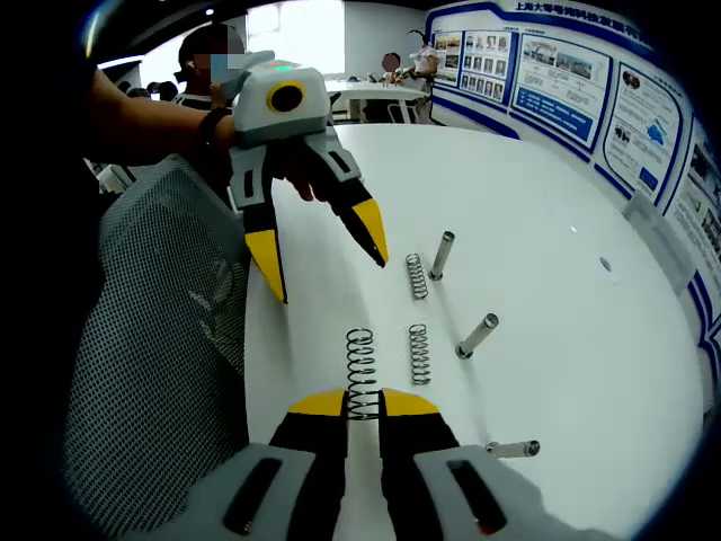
Input: From the spot at (545, 360), how far is the spot at (530, 318) (millimeters)? No need to be exact.
Output: 52 mm
Input: Estimate how far from the lens the spot at (533, 302) is. Measure in millimeters. No need to be exact.
Output: 232 mm
Input: Which is the closer of the two, the spot at (407, 136) or the spot at (470, 360)?
Output: the spot at (470, 360)
Input: How much more distant than the spot at (545, 360) is the spot at (530, 318) (millimeters)? No need to be exact.
Output: 33 mm
Input: Depth reading at the spot at (460, 363) (millimeters)? No need to be exact.
Output: 191 mm
Input: How far does the camera sit from the spot at (190, 422) (millimeters)? No need to be exact.
Output: 127 mm
